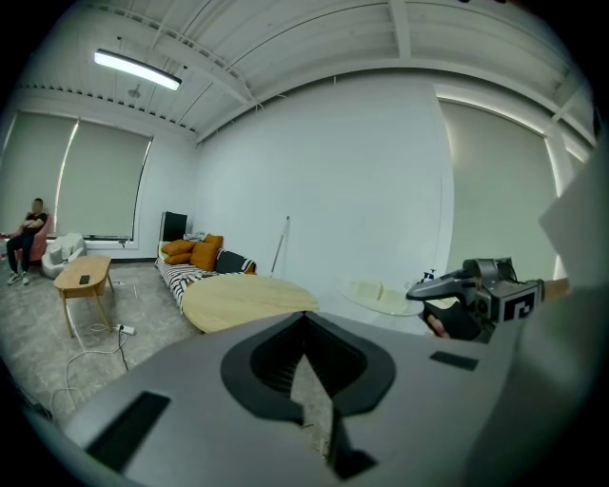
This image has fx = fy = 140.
The surface at (x=306, y=234) is at a depth of 119.2 cm.
The 3D distance between the surface at (x=318, y=238) and the surface at (x=363, y=226) comes to 36.3 cm.
In the real scene, the surface at (x=400, y=238) and the surface at (x=182, y=331) are separated by 199.2 cm, point to point.
Of the surface at (x=241, y=297) and the surface at (x=400, y=238), the one with the larger depth is the surface at (x=400, y=238).
